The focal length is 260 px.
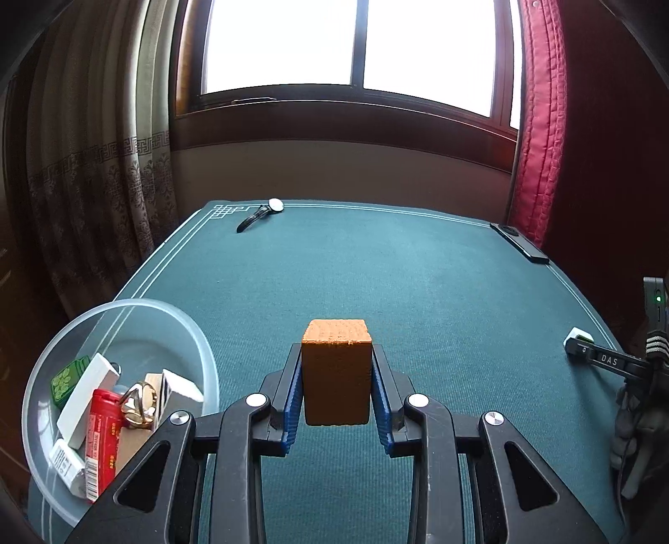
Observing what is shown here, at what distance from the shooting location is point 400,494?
123 mm

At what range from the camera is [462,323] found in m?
0.26

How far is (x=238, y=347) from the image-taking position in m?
0.22

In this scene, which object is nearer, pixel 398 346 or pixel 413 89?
pixel 398 346

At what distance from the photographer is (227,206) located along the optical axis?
506mm

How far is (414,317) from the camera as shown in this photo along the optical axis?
0.26 m

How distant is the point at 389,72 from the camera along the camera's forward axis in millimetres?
592

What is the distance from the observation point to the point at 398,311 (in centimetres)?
27.1

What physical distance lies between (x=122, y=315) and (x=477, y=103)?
1.07m

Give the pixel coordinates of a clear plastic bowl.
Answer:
(138,302)

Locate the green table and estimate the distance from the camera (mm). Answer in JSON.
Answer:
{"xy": [418, 293], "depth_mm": 299}

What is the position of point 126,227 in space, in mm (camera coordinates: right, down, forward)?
(-639, -171, 585)

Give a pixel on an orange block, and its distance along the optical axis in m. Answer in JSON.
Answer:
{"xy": [337, 377], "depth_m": 0.097}

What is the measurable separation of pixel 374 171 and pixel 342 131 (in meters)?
0.14

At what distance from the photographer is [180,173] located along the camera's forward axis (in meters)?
0.65

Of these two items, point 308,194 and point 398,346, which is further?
point 308,194

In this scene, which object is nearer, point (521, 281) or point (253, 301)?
point (253, 301)

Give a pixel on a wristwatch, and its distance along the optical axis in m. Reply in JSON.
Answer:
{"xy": [261, 212], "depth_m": 0.433}

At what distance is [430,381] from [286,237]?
0.961 feet

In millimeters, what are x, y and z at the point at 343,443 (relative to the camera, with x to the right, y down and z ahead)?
(6, 113, 156)

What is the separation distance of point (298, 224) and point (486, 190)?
614 millimetres
